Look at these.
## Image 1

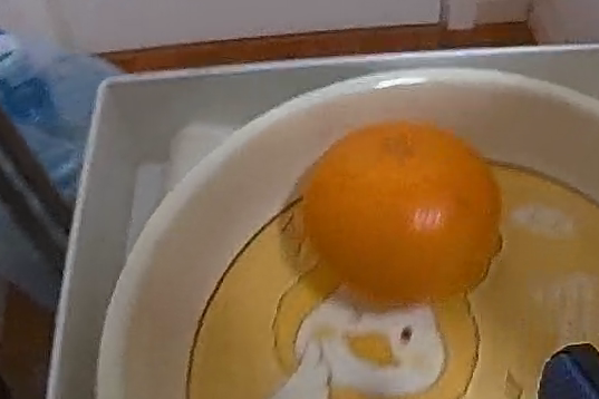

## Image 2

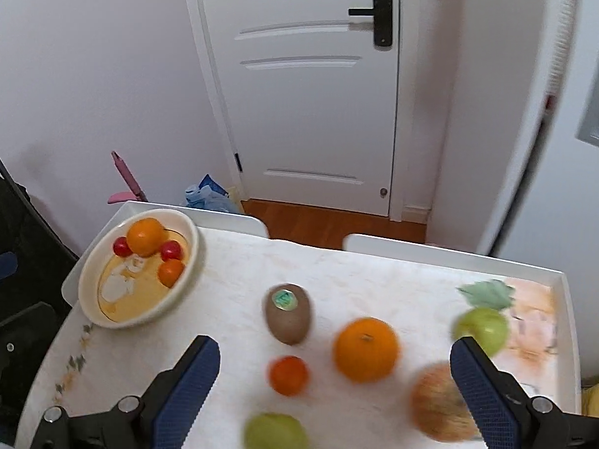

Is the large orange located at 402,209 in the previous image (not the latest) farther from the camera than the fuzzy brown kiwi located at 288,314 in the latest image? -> No
